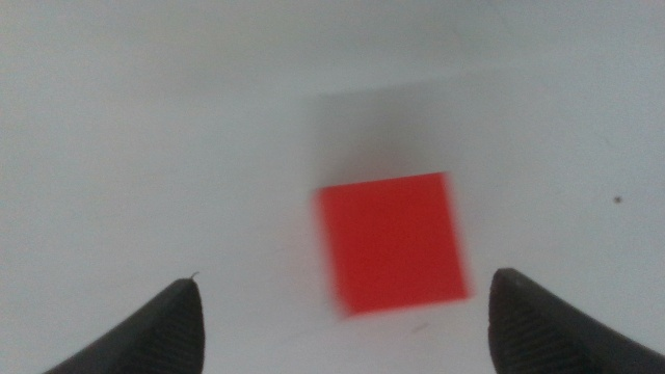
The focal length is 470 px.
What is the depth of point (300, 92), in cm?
23.1
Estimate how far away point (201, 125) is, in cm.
22.6
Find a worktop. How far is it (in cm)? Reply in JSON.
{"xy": [157, 156], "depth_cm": 22.3}
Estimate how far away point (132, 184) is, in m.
0.221
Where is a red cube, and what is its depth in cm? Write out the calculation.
Position in the image: (392, 241)
Opposite edges: (381, 180), (402, 307)
Span in the image = sqrt((402 - 381)**2 + (307 - 180)**2) = 129 px
True span ~ 5.1 cm
Distance from the camera = focal length * true span / span in the image = 470 * 5.1 / 129 = 18.6 cm
